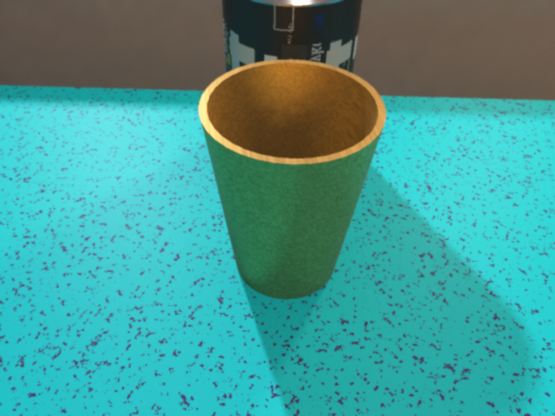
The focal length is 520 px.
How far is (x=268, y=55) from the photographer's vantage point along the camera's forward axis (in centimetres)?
25.8

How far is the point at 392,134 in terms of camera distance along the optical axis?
13.63 inches

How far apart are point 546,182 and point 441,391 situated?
16.5 cm

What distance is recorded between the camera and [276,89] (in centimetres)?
23.3

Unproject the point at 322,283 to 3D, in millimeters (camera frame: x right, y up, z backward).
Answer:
(22, -37, -250)

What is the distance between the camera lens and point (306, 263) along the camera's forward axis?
0.742 feet

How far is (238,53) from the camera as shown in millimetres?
269

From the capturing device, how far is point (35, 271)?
25.8cm

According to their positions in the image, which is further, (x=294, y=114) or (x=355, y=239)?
(x=355, y=239)

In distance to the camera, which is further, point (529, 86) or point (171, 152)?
point (529, 86)

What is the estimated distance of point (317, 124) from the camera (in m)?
0.240

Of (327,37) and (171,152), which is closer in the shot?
(327,37)

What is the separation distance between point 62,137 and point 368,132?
219 millimetres

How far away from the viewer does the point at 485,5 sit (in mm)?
467

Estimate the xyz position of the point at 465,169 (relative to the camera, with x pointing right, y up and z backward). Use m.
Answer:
(0.117, 0.024, -0.321)

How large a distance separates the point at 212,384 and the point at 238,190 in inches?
3.32

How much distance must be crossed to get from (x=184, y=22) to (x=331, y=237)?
343 mm
